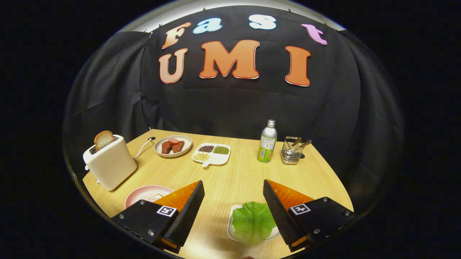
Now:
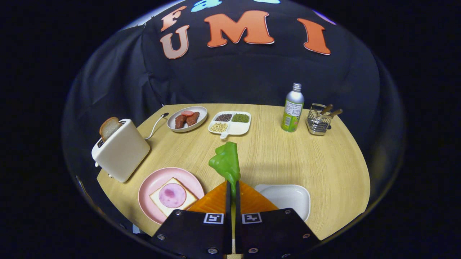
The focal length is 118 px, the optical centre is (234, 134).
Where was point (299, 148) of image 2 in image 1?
[272, 175]
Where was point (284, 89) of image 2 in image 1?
[262, 124]
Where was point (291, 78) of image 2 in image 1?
[269, 113]
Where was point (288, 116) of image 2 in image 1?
[262, 149]
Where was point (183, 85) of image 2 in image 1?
[172, 113]
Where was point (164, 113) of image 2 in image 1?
[151, 136]
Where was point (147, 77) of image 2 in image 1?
[139, 96]
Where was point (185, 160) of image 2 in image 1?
[170, 181]
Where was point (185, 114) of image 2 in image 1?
[171, 141]
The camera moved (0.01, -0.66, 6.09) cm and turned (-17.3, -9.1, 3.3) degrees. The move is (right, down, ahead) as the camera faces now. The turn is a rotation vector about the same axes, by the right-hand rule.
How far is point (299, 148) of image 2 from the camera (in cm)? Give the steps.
Same point in image 1: (272, 175)
Lens distortion: too large to triangulate
Depth by eye ~ 34.1 cm
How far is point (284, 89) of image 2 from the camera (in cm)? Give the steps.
Same point in image 1: (262, 124)
Lens distortion: too large to triangulate
Depth by eye ~ 57.1 cm
